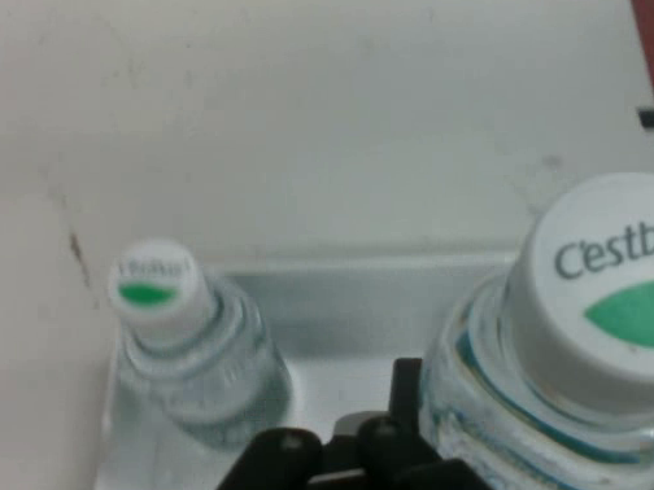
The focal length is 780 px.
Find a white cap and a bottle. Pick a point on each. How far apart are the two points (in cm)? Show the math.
White cap: at (161, 294), depth ≈ 26.6 cm
Bottle: at (196, 349), depth ≈ 29.5 cm
Gap across the image ≈ 2.2 cm
Depth gap = 29.5 − 26.6 = 2.9 cm
Total distance = √(gap across the image² + depth gap²) = √(2.2² + 2.9²) = 3.6 cm
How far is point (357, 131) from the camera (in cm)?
51.8
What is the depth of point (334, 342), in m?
0.45
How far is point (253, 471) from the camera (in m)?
0.12
